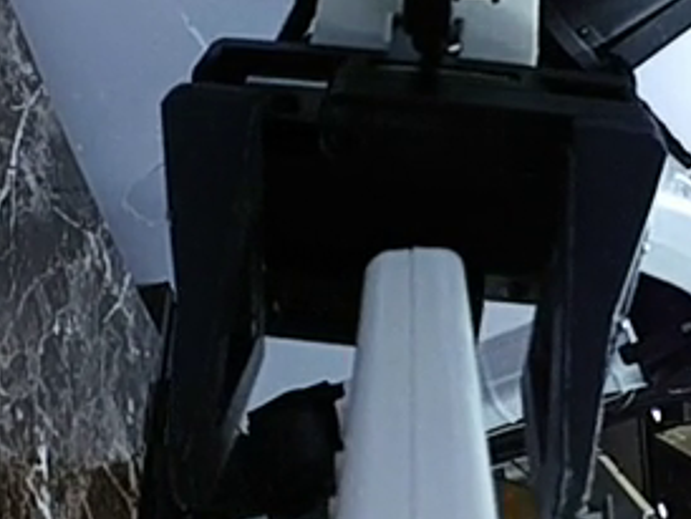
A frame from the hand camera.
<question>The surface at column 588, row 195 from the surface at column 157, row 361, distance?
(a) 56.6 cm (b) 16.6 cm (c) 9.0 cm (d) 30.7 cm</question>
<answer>(a) 56.6 cm</answer>
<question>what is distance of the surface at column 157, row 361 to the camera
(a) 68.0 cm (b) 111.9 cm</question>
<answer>(a) 68.0 cm</answer>
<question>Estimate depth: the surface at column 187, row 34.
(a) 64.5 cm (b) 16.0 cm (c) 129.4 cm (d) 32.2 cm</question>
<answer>(a) 64.5 cm</answer>
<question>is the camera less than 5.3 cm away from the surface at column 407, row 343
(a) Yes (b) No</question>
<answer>(b) No</answer>
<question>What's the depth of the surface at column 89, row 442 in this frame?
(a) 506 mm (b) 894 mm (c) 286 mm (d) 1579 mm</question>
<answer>(a) 506 mm</answer>
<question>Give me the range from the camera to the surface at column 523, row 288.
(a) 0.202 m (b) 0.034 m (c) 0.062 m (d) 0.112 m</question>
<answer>(a) 0.202 m</answer>
